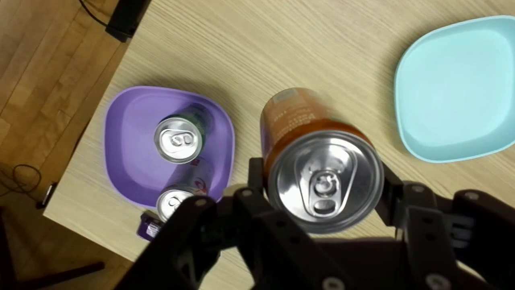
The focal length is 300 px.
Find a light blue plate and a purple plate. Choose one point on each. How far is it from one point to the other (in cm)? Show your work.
Light blue plate: pixel (459, 89), depth: about 41.2 cm
Purple plate: pixel (132, 133), depth: about 43.4 cm
Difference in the image plane: about 46.9 cm
Depth difference = 43.4 - 41.2 = 2.2 cm
Straight-line distance = sqrt(difference in the image plane^2 + depth difference^2) = sqrt(46.9^2 + 2.2^2) = 47.0 cm
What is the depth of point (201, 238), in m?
0.109
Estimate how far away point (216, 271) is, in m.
0.515
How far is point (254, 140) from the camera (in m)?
0.440
